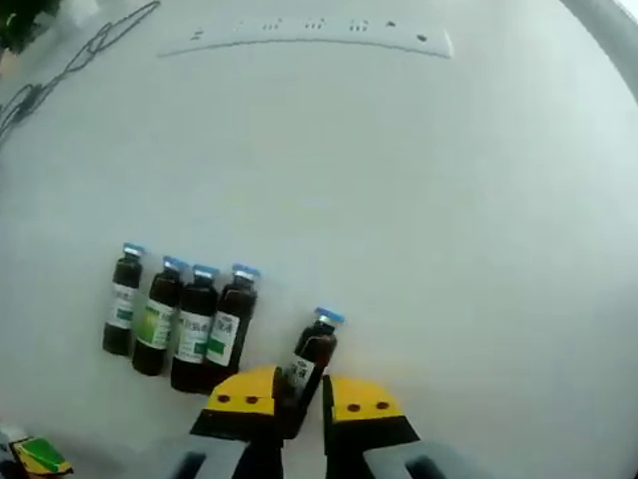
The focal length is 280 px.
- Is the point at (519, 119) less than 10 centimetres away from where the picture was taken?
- nope
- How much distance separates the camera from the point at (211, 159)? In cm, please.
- about 16.8 centimetres
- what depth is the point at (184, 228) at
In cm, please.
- about 15.5 centimetres
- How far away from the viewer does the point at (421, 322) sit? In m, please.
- about 0.133 metres
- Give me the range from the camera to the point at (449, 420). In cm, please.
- about 11.6 centimetres
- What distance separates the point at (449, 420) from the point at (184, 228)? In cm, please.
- about 18.8 centimetres
